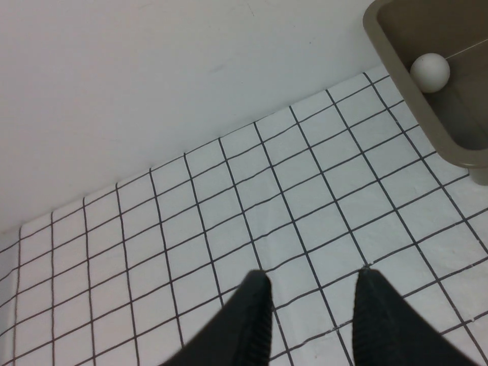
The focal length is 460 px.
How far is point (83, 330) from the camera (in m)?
0.480
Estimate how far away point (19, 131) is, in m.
0.492
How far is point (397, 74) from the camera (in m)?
0.409
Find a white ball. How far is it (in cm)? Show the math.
Pixel: (430, 67)
Endpoints: (420, 56), (442, 87)
Size in the image = √((442 - 420)² + (87 - 56)²) = 38 px
True size ≈ 4.0 cm
Depth = focal length × true size / size in the image = 460 × 4.0 / 38 = 48.4 cm
